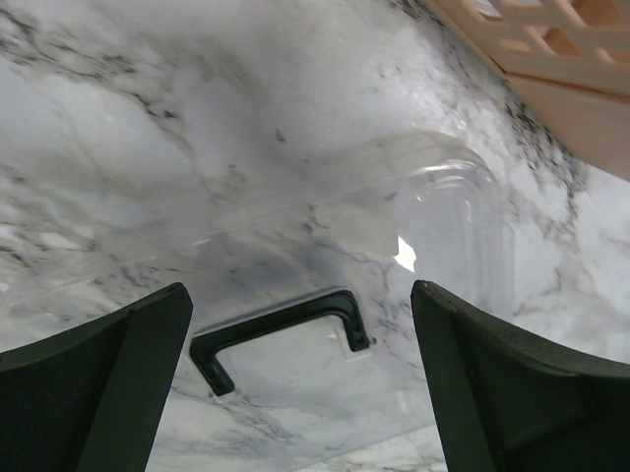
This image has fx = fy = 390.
Which has the larger distance to the camera, the tabletop at pixel (118,118) or the spot at pixel (520,154)? Answer: the spot at pixel (520,154)
Please tell me the depth of the spot at pixel (513,225) as seen from the camera. Answer: 192 mm
Between the spot at pixel (217,109) and the spot at pixel (214,255), which is nearer the lens? Answer: the spot at pixel (217,109)
Find the distance between the spot at pixel (520,154) and the tabletop at pixel (118,118). Answer: 165 mm
How far away from the viewer does the spot at pixel (236,67) sit? Answer: 134 mm
Estimate, in the real 3D scene, the distance from the spot at pixel (217,109) to the spot at pixel (214,255). Answer: 63 mm
Depth check: which is nearer the camera, the spot at pixel (443,367) or the spot at pixel (605,307)? Answer: the spot at pixel (443,367)
